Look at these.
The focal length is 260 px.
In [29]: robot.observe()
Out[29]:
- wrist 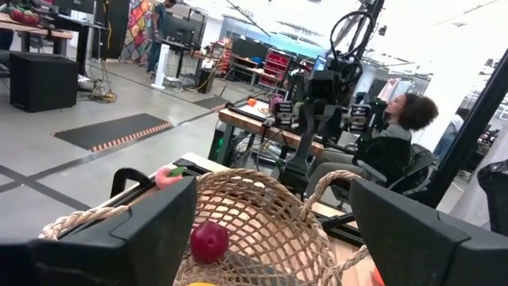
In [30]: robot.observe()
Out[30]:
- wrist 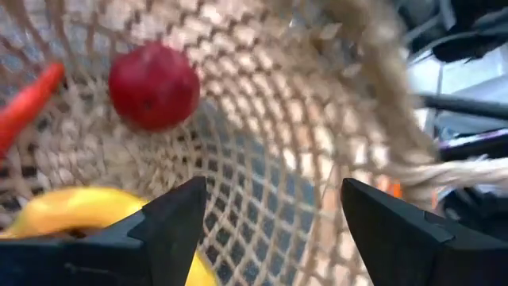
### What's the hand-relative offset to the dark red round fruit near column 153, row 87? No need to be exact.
Shift 4 in left, 1 in up and 4 in forward.

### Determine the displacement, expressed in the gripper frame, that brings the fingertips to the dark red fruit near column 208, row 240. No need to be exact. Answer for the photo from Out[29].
Move the gripper 4 in left, 11 in down and 12 in forward.

